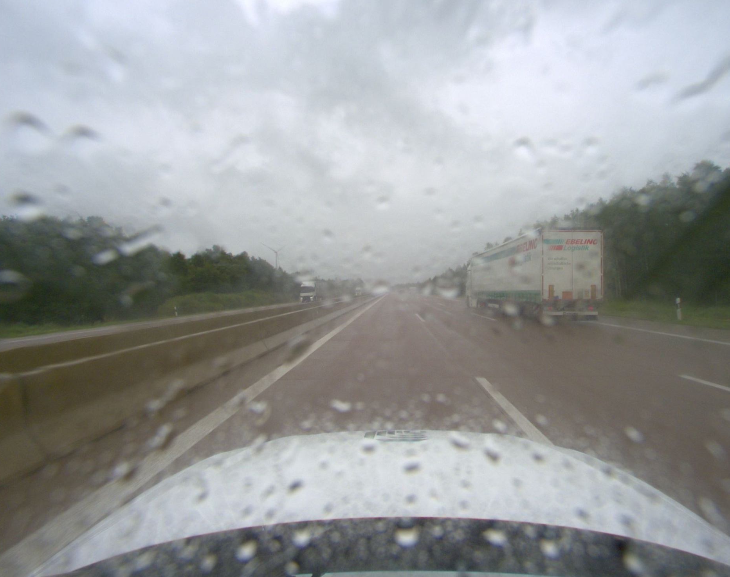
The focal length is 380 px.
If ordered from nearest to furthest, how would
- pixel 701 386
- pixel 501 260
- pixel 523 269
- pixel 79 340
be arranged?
1. pixel 701 386
2. pixel 79 340
3. pixel 523 269
4. pixel 501 260

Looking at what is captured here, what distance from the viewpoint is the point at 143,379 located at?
5.16m

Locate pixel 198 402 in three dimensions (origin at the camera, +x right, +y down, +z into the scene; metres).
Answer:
(-2.38, 1.62, 5.66)

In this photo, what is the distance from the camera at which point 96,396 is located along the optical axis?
441cm

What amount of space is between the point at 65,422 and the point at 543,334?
15.2 metres

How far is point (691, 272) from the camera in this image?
31642 millimetres

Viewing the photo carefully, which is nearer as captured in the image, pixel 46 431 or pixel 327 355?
pixel 46 431

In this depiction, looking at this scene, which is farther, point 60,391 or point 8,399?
point 60,391

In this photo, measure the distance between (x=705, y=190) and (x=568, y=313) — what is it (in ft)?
122

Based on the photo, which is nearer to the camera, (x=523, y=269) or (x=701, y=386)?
(x=701, y=386)

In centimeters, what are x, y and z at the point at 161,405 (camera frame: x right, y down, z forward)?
(-266, 152, 521)

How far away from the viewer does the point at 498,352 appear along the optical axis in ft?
29.1

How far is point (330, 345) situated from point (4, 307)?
5749 centimetres

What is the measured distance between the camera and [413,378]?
650cm

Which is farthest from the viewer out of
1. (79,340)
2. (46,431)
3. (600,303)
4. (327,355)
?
(600,303)

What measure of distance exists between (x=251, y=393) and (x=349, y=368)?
2072 millimetres

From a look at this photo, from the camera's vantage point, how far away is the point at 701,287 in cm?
2927

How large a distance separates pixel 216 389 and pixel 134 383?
4.59 feet

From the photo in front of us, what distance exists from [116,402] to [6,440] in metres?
1.23

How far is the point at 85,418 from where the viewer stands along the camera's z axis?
415 cm

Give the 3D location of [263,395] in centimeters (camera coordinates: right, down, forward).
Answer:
(-148, 157, 576)

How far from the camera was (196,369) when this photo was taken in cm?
615

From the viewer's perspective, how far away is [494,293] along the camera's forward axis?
22.2m
